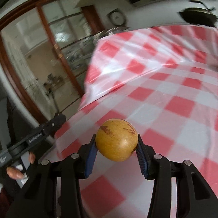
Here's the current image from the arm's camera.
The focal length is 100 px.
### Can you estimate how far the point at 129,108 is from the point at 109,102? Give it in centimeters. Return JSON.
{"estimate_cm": 7.4}

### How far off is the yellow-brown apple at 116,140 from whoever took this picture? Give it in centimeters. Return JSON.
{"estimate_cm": 9.1}

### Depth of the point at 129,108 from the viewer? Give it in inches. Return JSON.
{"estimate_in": 9.3}

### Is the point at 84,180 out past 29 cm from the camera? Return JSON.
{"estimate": false}

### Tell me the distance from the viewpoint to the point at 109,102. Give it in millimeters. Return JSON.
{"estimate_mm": 291}

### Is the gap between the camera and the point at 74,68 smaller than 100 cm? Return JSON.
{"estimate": false}

